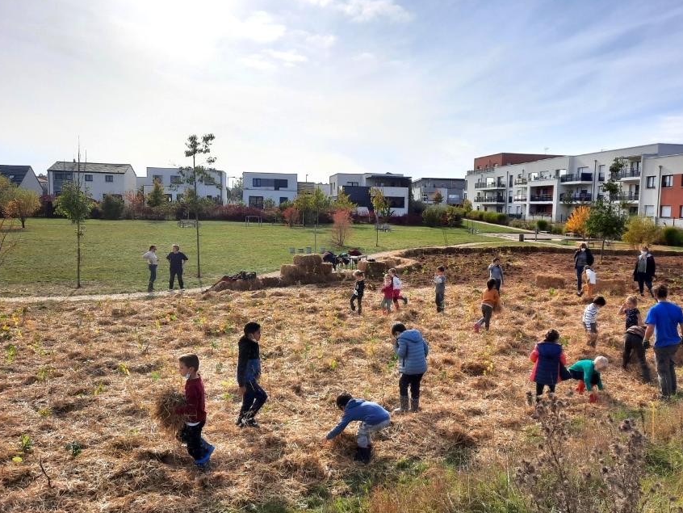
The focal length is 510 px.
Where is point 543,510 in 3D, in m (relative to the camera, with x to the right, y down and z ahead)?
(1.67, 2.10, 4.09)

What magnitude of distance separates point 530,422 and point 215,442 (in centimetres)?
445

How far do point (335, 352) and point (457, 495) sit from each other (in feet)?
19.2

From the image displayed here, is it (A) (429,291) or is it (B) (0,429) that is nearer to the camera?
(B) (0,429)

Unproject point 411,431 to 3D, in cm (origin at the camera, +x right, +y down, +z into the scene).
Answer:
(98, 246, 703)

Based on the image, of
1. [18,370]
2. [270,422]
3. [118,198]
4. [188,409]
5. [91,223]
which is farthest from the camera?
[118,198]

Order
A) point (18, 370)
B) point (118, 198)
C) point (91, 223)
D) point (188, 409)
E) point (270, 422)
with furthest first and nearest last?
point (118, 198), point (91, 223), point (18, 370), point (270, 422), point (188, 409)

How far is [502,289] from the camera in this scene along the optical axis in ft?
60.0

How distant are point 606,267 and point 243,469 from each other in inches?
938

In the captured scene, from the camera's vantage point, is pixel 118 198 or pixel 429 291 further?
pixel 118 198

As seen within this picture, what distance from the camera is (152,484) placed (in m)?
5.74

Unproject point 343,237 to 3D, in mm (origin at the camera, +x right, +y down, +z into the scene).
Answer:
(173, -1377, 37723)

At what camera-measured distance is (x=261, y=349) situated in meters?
10.9

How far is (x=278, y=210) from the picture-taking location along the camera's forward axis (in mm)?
67812

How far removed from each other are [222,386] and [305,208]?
50347 millimetres

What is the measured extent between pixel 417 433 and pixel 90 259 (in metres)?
23.5

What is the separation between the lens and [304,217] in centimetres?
6004

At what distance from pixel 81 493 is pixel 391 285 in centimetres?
988

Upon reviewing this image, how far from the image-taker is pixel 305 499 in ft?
18.3

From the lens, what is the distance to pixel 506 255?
28.8 meters

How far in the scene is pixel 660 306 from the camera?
792cm

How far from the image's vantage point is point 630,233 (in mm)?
30790

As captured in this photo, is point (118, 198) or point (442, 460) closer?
point (442, 460)
